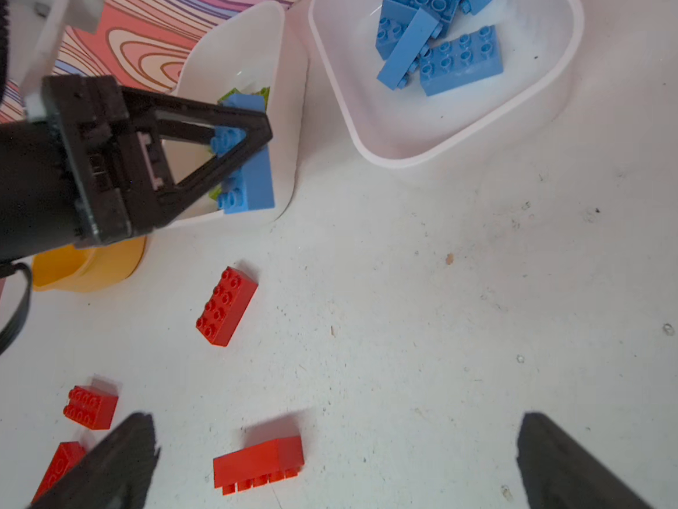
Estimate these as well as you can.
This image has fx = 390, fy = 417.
Input: need width of the blue brick near (464, 60)
Use cm. Answer in JSON.
Output: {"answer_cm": 3.6}
Input: How far is it from the blue brick near (464, 60) over to the red lego near (269, 462) in cm? Answer in JSON.
Output: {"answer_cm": 32.0}
Input: Find the depth of the blue brick near (464, 60). Use cm. Answer in JSON.
Output: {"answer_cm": 31.4}
